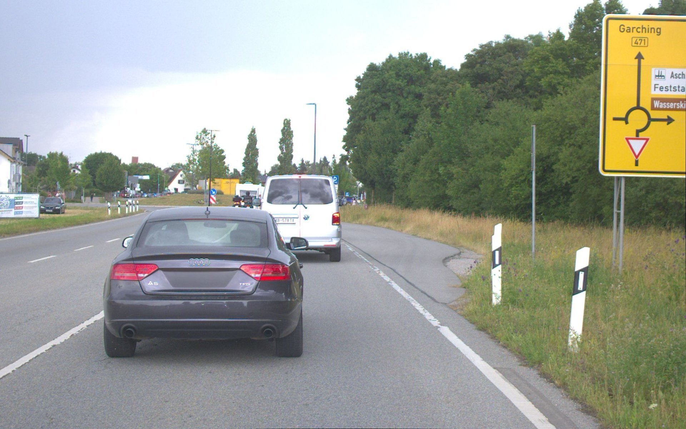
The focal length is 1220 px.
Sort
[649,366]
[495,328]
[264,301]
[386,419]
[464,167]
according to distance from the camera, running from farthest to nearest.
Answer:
[464,167], [495,328], [264,301], [649,366], [386,419]

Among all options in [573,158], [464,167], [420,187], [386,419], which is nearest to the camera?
[386,419]

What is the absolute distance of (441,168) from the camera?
2674 inches

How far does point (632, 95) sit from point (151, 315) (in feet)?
46.2

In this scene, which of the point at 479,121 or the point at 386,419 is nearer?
the point at 386,419

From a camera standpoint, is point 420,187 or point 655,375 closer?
point 655,375

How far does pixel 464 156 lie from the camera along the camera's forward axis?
6648 cm

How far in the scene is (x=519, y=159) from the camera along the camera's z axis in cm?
5482

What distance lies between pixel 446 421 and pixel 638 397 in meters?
1.67

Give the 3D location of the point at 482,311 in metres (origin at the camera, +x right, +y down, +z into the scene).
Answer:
(1.84, 1.31, 15.91)

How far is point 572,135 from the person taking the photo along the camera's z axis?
1877 inches

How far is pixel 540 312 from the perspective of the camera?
15.3 metres

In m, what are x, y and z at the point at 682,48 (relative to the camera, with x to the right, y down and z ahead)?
(6.20, -2.90, 22.21)

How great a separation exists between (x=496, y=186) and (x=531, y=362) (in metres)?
49.9

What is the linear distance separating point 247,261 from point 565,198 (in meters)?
43.5

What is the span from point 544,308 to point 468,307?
5.59 feet

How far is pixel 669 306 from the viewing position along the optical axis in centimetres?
1591

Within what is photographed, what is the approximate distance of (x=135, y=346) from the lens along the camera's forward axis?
10913 millimetres

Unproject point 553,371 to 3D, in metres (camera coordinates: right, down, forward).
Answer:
(1.83, 1.38, 10.54)

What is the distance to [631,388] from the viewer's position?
30.4ft

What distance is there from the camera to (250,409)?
877 cm

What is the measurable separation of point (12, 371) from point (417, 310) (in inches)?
277
